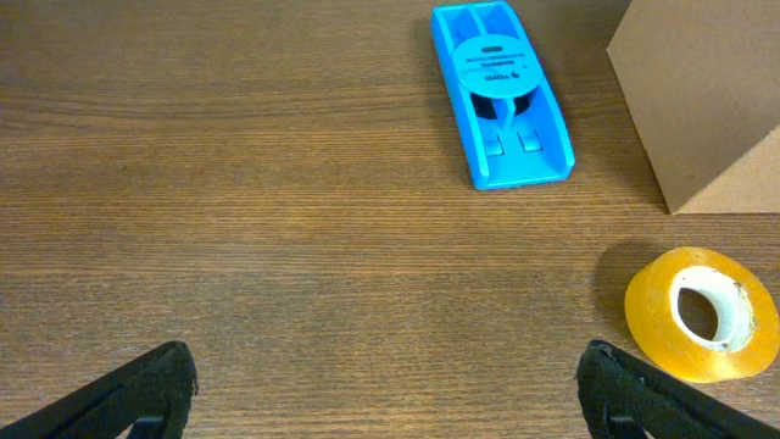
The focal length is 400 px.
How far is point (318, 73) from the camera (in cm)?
27.4
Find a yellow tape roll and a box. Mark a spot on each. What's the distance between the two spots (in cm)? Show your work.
Yellow tape roll: pixel (735, 355), depth ≈ 15.9 cm
Box: pixel (695, 48), depth ≈ 19.5 cm
Difference across the image ≈ 14.1 cm
Depth difference = 19.5 - 15.9 = 3.6 cm
Distance = √(difference across the image² + depth difference²) = √(14.1² + 3.6²) = 14.6 cm
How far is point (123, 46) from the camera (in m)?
0.296
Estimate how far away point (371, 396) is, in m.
0.174
